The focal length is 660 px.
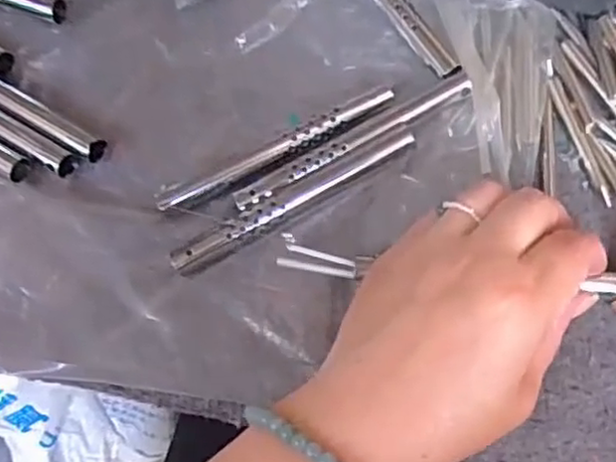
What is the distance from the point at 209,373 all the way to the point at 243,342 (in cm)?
1.8

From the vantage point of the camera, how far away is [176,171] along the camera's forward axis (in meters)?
0.29

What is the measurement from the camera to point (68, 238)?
11.16 inches

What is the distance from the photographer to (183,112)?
11.98 inches

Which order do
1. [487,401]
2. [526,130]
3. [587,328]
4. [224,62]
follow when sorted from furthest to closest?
[224,62] → [526,130] → [587,328] → [487,401]

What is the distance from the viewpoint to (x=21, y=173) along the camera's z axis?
0.975 ft

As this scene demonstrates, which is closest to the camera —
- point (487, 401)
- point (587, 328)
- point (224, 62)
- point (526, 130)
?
point (487, 401)

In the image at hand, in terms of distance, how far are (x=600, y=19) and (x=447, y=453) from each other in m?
0.20

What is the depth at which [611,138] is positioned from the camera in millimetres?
278

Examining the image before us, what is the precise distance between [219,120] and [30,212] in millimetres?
87

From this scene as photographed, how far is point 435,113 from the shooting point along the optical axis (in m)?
0.28

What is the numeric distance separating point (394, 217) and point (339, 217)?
0.02 metres

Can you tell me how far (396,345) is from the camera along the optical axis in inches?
8.45

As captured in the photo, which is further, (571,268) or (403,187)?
(403,187)

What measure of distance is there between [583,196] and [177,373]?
184 mm

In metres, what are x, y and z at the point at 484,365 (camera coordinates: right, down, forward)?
(0.056, 0.043, 0.204)

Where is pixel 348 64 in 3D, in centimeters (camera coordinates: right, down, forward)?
(1.9, -7.5, 31.1)

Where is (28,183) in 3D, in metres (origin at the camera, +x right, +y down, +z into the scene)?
(-0.117, -0.019, 0.297)

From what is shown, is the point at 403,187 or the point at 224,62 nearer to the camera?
the point at 403,187

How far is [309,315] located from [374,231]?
1.73 inches

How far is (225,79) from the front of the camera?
1.015 ft

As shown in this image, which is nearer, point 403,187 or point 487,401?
point 487,401

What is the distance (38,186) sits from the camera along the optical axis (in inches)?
11.66
